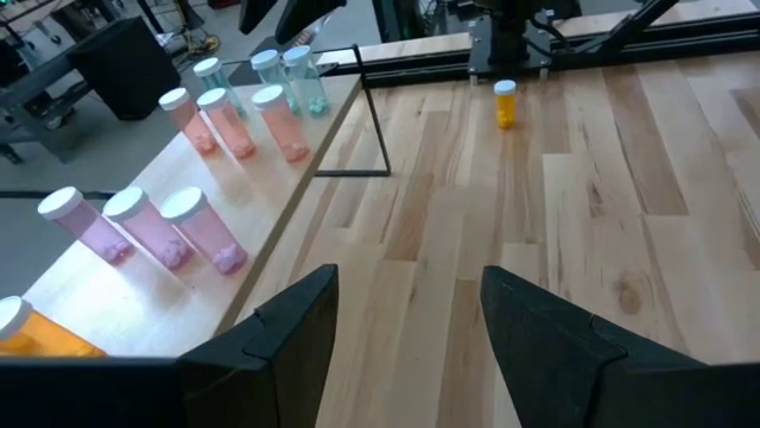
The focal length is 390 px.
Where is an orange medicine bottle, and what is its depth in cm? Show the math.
Pixel: (505, 88)
Endpoints: (505, 80), (505, 127)
Size in the image = 127 - 80 = 47 px
True size ~ 6.2 cm
Depth = focal length * true size / size in the image = 390 * 6.2 / 47 = 51.4 cm
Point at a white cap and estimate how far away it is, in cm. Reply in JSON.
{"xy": [62, 201], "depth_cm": 25.9}
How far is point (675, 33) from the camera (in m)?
0.557
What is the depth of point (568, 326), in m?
0.070
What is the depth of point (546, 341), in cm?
7.4
